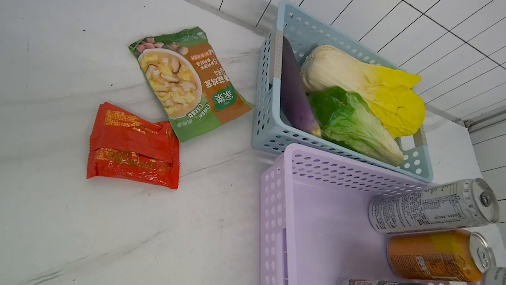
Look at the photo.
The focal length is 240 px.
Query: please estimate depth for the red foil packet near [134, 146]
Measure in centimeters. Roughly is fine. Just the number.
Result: 27
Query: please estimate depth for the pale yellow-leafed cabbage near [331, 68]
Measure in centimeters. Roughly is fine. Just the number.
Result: 37
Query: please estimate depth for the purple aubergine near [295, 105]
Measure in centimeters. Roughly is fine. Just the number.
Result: 34
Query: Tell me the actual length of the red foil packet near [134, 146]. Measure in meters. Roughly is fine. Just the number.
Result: 0.10
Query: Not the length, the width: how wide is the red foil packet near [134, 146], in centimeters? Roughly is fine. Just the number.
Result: 7
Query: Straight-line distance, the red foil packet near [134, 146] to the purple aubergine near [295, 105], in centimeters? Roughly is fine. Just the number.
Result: 22
